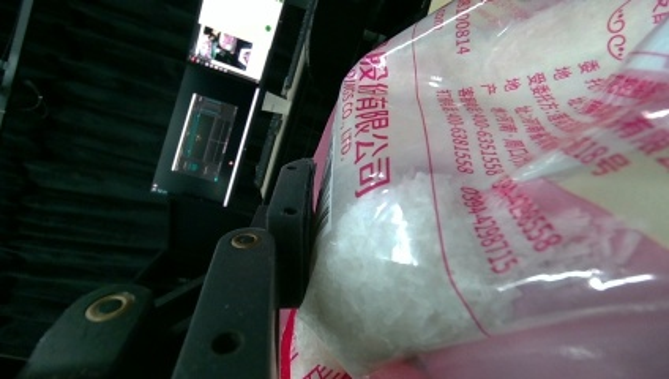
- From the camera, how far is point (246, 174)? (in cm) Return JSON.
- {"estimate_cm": 169.0}
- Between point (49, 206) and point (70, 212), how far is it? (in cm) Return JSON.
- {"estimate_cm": 11.5}
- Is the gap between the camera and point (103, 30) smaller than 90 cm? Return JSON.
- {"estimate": false}
